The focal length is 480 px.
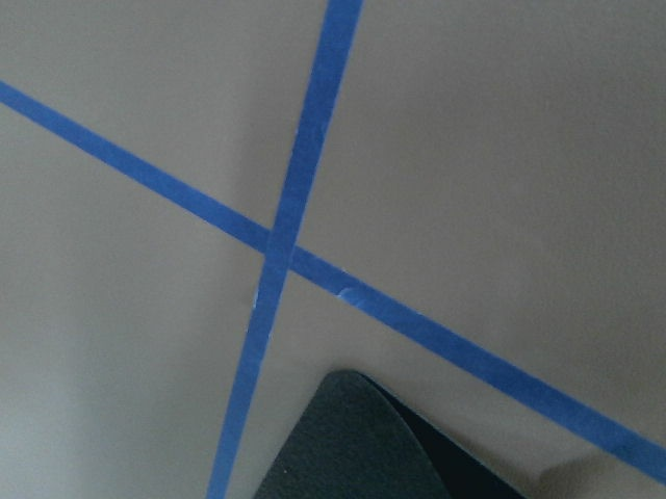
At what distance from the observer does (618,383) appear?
0.127m

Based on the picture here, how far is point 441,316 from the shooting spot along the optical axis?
0.146 m

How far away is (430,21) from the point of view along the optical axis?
0.394ft

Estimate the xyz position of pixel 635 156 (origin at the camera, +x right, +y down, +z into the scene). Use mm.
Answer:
(69, -21, 109)

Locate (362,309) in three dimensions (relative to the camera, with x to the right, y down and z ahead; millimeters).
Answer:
(10, 20, 159)

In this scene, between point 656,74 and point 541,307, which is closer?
point 656,74

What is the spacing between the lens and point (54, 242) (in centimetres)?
22.8

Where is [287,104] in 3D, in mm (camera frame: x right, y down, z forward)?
(-14, -44, 147)

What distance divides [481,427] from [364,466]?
3.9 cm

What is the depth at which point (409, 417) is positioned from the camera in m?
0.161

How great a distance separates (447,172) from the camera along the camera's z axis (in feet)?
0.429

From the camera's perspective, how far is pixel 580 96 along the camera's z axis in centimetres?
11.0

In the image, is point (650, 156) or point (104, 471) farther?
point (104, 471)

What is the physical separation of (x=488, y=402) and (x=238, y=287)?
3.78 inches

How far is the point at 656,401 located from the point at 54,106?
0.766 feet

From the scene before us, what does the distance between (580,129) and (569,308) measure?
1.83 inches

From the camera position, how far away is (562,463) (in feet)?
0.468

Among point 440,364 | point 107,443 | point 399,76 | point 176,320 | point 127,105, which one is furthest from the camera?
point 107,443

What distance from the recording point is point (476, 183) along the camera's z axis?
0.128 meters

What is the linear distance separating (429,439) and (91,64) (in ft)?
0.593

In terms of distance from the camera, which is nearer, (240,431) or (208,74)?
(208,74)

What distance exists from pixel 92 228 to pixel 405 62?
6.15 inches

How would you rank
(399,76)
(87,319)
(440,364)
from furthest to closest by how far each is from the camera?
(87,319) > (440,364) > (399,76)
